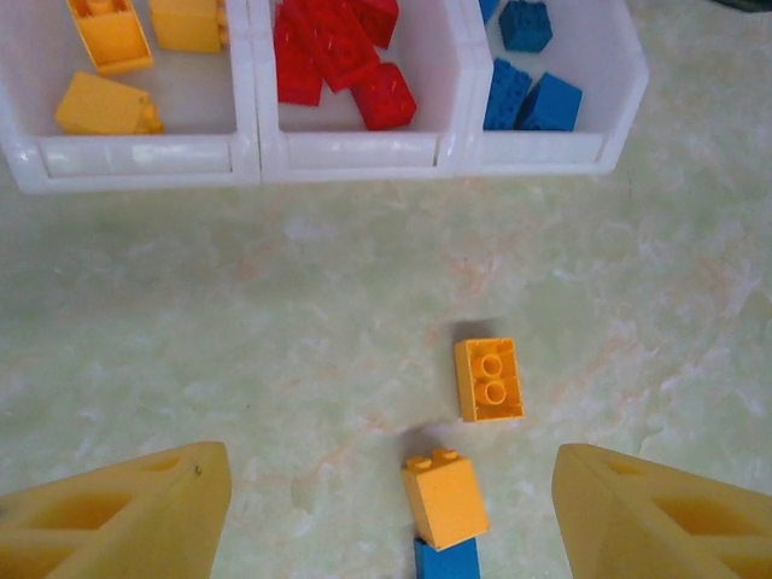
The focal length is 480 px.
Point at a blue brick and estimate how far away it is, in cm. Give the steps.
Position in the image: (445, 561)
Endpoints: (415, 557), (478, 557)
Apparent size = 478 - 415 = 63 px
Real size: about 3.4 cm
Distance from the camera = focal length * real size / apparent size = 480 * 3.4 / 63 = 25.9 cm
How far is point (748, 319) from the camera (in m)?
0.365
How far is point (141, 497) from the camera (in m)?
0.068
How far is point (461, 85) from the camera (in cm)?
26.8
